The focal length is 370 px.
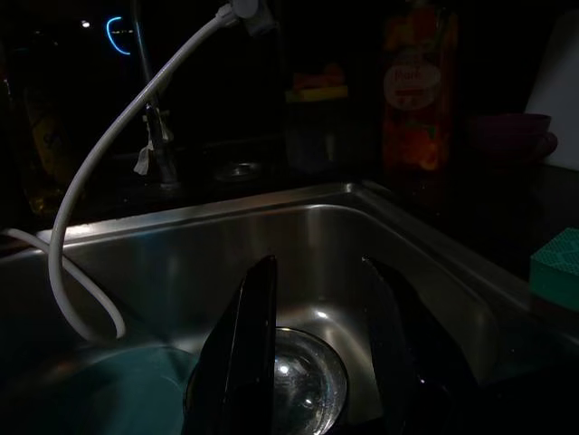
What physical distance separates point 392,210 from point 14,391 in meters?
0.515

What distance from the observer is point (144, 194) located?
538 mm

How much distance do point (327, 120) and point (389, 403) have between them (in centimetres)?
49.6

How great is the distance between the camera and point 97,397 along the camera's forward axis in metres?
0.463

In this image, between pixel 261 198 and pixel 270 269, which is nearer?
pixel 270 269

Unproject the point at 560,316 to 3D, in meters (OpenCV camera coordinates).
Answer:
(0.176, 0.069, 0.238)

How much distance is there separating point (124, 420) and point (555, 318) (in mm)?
454

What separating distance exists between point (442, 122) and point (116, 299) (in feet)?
1.637

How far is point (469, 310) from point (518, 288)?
4.6 cm

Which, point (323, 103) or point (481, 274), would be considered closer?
point (481, 274)

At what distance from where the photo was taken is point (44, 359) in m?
0.484

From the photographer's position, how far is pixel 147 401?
1.491 feet

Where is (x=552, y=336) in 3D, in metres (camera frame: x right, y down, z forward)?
(0.171, 0.082, 0.238)

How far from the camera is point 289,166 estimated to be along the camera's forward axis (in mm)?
597

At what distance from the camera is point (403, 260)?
0.402 m

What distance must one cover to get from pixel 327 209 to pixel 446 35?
26.5 cm

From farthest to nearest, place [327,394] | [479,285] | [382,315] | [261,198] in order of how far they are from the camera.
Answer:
[261,198], [327,394], [479,285], [382,315]

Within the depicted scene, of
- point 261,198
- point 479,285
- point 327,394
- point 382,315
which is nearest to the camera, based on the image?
point 382,315

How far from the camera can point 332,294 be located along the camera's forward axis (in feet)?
1.774

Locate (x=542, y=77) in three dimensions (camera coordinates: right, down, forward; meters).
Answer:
(0.347, -0.183, 0.505)

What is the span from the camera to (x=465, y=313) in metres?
0.307

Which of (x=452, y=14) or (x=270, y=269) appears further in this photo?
(x=452, y=14)

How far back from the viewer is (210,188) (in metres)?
0.534
